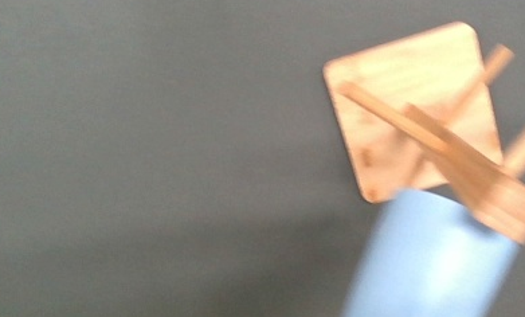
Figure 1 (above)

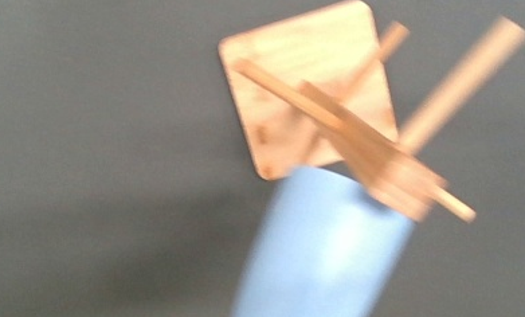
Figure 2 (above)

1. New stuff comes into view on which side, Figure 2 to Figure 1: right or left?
left
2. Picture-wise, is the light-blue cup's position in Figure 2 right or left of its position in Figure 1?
left
